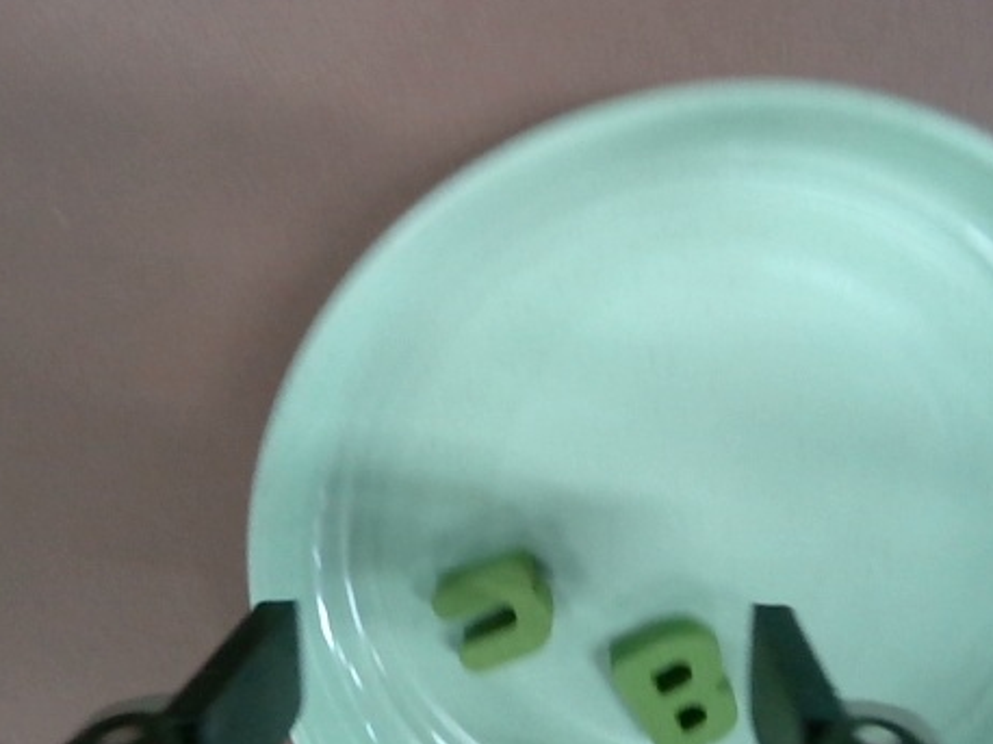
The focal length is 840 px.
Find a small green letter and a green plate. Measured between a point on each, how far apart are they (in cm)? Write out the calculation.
Small green letter: at (668, 666), depth ≈ 19.3 cm
Green plate: at (723, 348), depth ≈ 18.2 cm
Offset across the image ≈ 7.4 cm
Depth offset = 19.3 - 18.2 = 1.1 cm
Distance = √(offset across the image² + depth offset²) = √(7.4² + 1.1²) = 7.5 cm
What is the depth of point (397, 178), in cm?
17.8
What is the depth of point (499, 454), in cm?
18.6
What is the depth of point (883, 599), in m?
0.196
